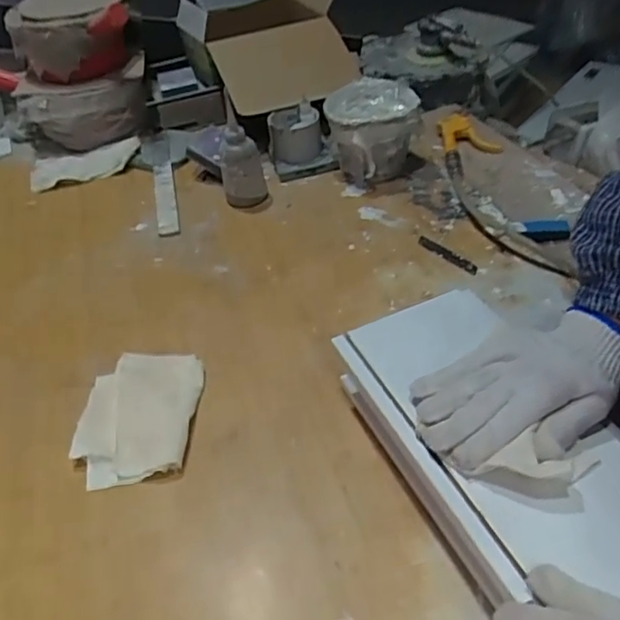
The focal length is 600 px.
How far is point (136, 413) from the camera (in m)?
0.608
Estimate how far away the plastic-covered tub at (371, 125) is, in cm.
89.4
